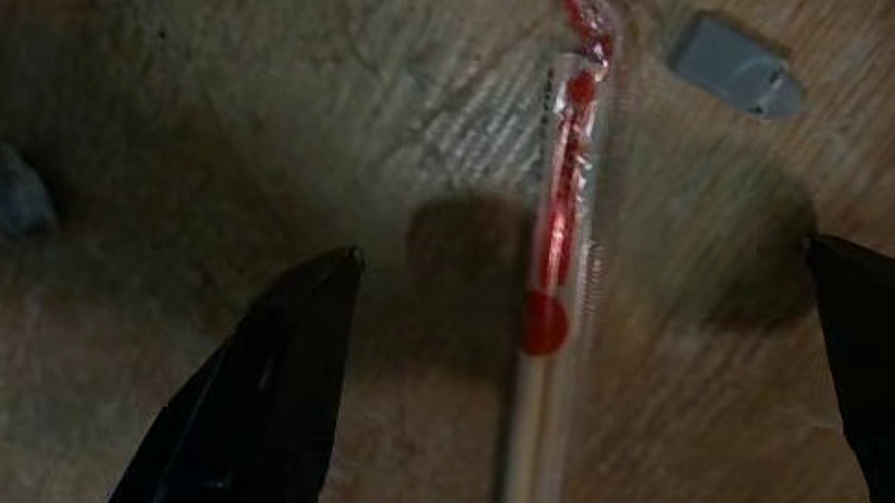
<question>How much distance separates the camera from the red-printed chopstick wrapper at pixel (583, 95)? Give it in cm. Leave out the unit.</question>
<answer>10.7</answer>
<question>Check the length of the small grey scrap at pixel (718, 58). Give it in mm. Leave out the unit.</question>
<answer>19</answer>
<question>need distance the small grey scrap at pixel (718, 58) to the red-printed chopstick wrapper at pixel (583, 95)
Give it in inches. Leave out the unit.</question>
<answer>0.8</answer>
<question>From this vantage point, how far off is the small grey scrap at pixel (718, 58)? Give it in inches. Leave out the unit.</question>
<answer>4.1</answer>
